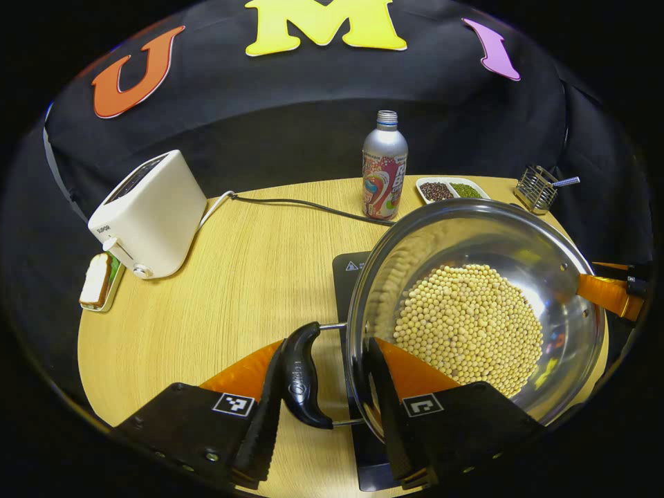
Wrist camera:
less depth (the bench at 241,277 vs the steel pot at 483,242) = The steel pot
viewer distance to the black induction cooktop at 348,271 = 9 inches
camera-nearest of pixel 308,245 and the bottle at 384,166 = The bottle at 384,166
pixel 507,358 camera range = 5 inches
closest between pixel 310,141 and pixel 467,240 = Pixel 467,240
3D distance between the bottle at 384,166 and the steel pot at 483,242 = 6 inches
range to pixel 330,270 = 11 inches
